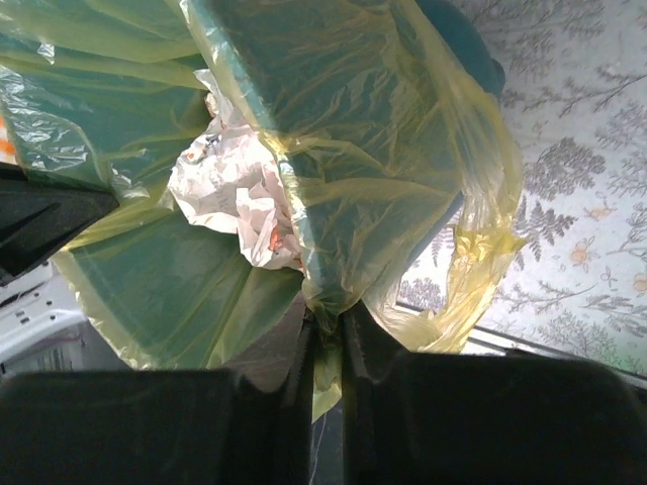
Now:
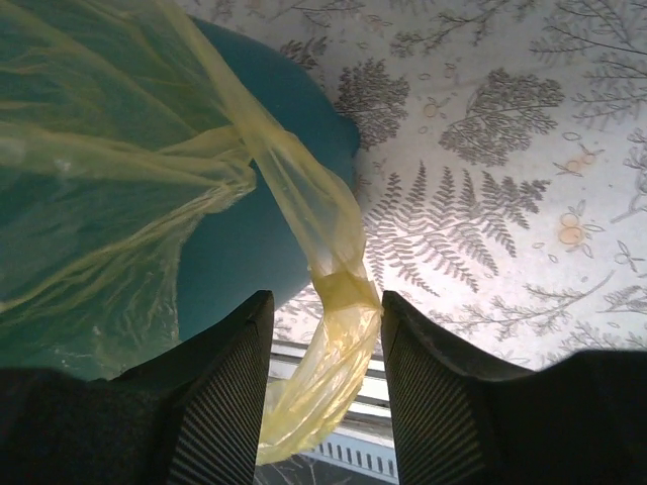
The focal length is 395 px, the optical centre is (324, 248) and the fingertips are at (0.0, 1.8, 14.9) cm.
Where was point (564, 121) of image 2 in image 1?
[599, 184]
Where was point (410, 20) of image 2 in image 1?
[520, 84]
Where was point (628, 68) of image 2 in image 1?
out of view
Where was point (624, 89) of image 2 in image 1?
[641, 176]
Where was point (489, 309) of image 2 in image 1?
[509, 291]
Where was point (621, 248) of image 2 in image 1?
[606, 270]
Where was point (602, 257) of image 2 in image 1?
[593, 273]
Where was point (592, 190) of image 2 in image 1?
[602, 231]
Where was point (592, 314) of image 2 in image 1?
[575, 307]
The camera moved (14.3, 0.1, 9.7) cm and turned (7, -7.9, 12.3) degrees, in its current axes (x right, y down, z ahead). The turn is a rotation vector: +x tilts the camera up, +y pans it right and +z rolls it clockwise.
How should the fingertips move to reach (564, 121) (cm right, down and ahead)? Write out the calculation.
In image 1: (599, 184)
Lens distortion: small
Corrected for the turn = (599, 184) rotated by (-7, 7.9, -12.3) degrees = (663, 160)
Shift in x = 663 - 564 = 99 px
Pixels from centre = 663 - 324 = 339 px
Depth = (focal length × move right - pixels from centre × move ahead) / shift = (395 × 14.3 - 339 × 9.7) / 99 = (5648.5 - 3288.3) / 99 = 2360.2 / 99 = 23.8 cm
Right of the camera ≈ 14.7 cm
Down from the camera ≈ -7.8 cm
Offset = (right, down, depth) - fingertips = (14.7, -7.8, 23.8) - (0.0, 1.8, 14.9) = (14.7, -9.6, 8.9) cm
Between the fingers? no
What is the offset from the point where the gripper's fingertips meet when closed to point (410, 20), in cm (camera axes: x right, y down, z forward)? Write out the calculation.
In image 1: (520, 84)
Lens distortion: small
Corrected for the turn = (520, 84) rotated by (-7, 7.9, -12.3) degrees = (544, 84)
Shift in x = 544 - 410 = 134 px
Pixels from centre = 544 - 324 = 220 px
Depth = (focal length × move right - pixels from centre × move ahead) / shift = (395 × 14.3 - 220 × 9.7) / 134 = (5648.5 - 2134) / 134 = 3514.5 / 134 = 26.2 cm
Right of the camera ≈ 5.8 cm
Down from the camera ≈ -15.3 cm
Offset = (right, down, depth) - fingertips = (5.8, -15.3, 26.2) - (0.0, 1.8, 14.9) = (5.8, -17.1, 11.3) cm
Between the fingers? no
